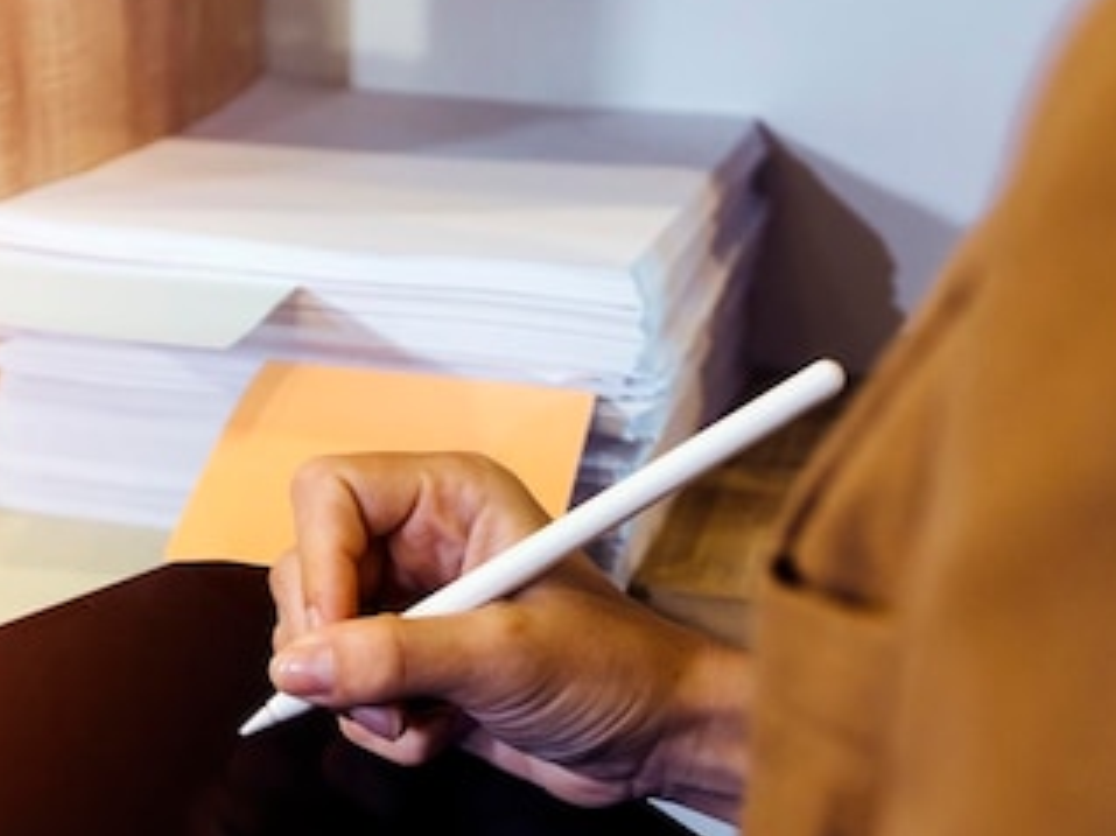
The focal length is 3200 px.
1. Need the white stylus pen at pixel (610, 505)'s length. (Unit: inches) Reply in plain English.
In real life, the white stylus pen at pixel (610, 505) is about 6.3 in long.
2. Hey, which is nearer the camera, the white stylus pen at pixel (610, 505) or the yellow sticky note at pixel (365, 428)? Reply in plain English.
Between the white stylus pen at pixel (610, 505) and the yellow sticky note at pixel (365, 428), the one more in the foreground is the white stylus pen.
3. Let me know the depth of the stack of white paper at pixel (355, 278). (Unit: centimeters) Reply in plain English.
In this image, the depth of the stack of white paper at pixel (355, 278) is roughly 84.3 cm.
